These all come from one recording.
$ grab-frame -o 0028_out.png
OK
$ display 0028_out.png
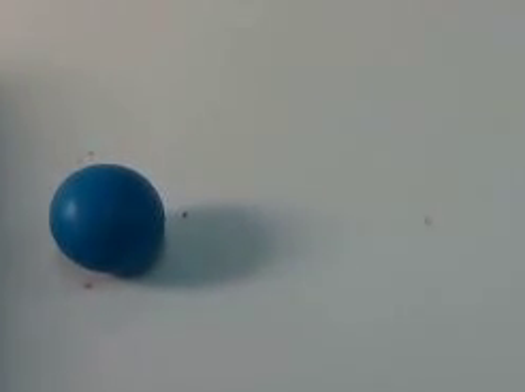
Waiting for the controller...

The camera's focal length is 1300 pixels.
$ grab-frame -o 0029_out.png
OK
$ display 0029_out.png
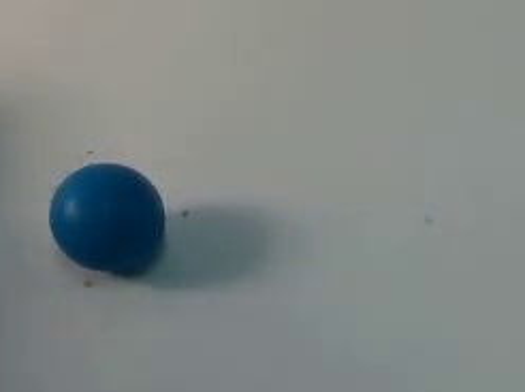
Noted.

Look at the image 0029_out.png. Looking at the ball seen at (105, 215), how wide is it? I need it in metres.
about 0.043 m

